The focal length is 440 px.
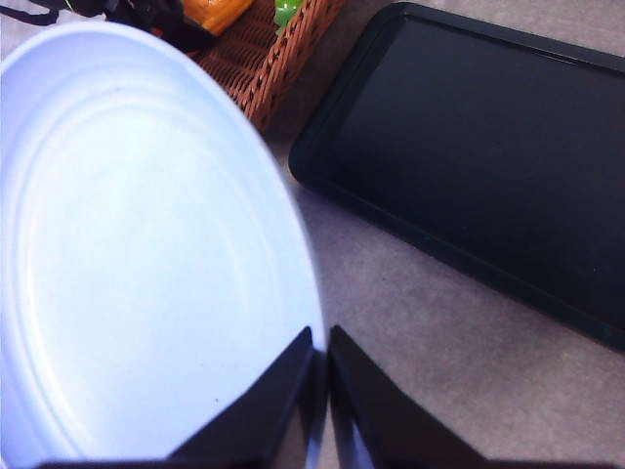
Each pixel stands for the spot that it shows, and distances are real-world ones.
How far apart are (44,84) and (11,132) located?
0.030 m

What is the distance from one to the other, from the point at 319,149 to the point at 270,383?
271mm

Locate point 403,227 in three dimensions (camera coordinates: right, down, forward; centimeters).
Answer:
(5.6, -0.4, 29.5)

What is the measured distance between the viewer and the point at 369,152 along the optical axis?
12.71 inches

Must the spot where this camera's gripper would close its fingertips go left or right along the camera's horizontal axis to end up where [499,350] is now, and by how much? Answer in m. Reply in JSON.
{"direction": "right", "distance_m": 0.103}

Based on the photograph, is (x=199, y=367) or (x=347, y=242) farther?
(x=347, y=242)

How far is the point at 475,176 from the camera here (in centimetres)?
28.8

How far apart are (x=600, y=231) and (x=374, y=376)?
0.724 feet

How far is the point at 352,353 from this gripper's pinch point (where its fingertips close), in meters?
0.023

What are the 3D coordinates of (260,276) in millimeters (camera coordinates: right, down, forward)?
(-19, 14, 139)

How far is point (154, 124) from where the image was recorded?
0.150 m

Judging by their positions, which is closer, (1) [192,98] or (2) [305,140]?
(1) [192,98]

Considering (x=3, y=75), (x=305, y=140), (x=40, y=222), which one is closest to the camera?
(x=3, y=75)

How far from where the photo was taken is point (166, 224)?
6.19 inches

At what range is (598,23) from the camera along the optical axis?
0.943ft

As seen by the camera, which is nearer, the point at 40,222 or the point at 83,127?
the point at 83,127

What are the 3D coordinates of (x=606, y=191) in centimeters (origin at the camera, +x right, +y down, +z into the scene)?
(16.5, -2.4, 25.5)

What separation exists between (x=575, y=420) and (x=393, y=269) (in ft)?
0.425

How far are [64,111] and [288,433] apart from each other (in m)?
0.150

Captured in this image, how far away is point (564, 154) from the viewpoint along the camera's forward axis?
0.886 ft

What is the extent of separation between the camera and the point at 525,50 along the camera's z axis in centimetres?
30.0

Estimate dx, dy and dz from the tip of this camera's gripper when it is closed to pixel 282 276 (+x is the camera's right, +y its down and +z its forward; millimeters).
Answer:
(-12, -17, 11)

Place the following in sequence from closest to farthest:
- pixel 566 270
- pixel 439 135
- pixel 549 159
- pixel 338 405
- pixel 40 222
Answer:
pixel 338 405 → pixel 40 222 → pixel 566 270 → pixel 549 159 → pixel 439 135

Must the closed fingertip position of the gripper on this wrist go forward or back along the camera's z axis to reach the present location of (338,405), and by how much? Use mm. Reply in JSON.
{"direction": "back", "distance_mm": 24}

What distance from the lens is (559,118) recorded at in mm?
278

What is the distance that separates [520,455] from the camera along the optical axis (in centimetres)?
23.9

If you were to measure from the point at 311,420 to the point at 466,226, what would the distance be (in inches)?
8.12
